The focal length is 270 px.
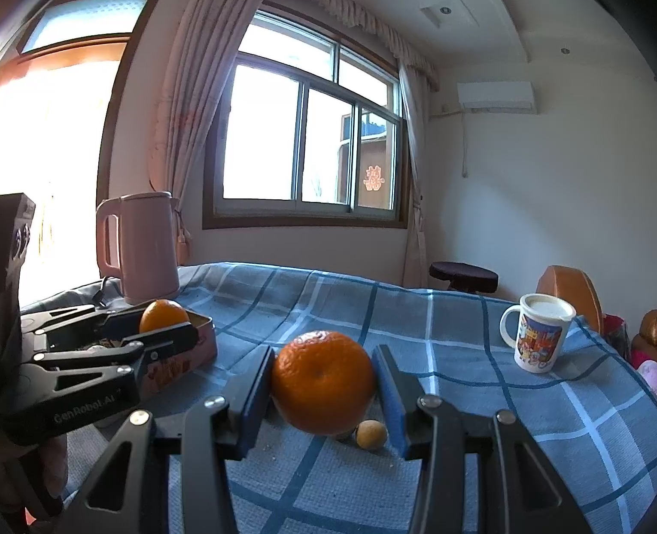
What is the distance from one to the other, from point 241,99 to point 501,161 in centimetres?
221.5

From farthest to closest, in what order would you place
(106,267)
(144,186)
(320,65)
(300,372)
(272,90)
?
(320,65) → (272,90) → (144,186) → (106,267) → (300,372)

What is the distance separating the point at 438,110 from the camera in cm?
227.5

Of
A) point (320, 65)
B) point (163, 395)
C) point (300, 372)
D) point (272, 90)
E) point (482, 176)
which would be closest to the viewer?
point (300, 372)

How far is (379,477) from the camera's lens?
0.491 ft

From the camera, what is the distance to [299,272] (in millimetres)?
529

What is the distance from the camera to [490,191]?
2076mm

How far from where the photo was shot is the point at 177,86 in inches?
32.81

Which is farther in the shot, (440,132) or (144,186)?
(440,132)

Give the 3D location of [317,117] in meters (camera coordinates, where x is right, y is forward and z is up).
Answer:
(-0.068, 1.671, 1.075)

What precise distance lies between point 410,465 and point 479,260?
8.287 ft

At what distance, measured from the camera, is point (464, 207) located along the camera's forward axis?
230.4cm

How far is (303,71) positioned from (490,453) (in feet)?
6.41

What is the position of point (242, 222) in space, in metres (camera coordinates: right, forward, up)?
(-0.459, 1.346, 0.244)

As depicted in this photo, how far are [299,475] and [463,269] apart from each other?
2.21 metres

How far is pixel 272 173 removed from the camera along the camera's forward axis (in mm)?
1533

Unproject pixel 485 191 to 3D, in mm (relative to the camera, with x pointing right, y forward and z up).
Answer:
(1488, 2116, 736)

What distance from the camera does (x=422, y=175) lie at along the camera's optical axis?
2332 mm

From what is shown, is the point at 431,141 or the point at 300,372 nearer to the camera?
the point at 300,372

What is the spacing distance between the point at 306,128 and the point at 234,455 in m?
1.80

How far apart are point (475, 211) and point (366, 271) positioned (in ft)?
4.10

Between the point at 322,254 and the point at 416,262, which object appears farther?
the point at 416,262

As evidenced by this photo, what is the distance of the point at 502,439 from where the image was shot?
50 mm
